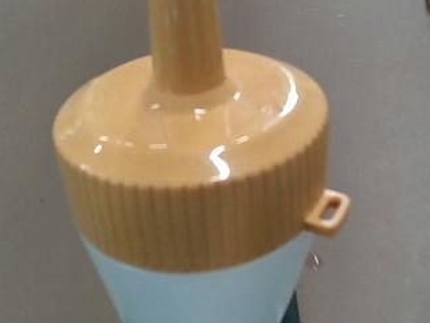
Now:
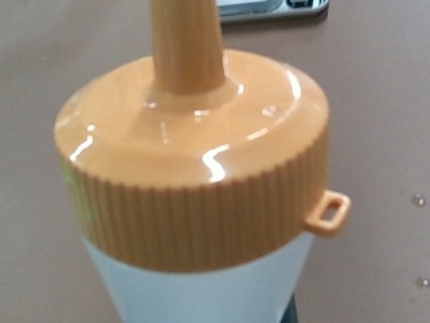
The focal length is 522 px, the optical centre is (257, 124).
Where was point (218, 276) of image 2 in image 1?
moved
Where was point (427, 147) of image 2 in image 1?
[330, 92]
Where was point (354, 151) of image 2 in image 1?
hidden
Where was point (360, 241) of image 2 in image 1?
hidden
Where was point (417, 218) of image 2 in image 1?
hidden
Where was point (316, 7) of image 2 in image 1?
out of view
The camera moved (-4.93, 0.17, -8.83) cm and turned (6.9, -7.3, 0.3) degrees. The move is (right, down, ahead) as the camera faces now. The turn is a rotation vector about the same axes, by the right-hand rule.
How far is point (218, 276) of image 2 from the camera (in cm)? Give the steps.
Match in image 1: it moved, so can't triangulate
Depth by eye ≈ 8.9 cm
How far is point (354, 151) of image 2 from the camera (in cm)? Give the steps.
Match in image 1: hidden, so can't triangulate
Depth by eye ≈ 46.9 cm
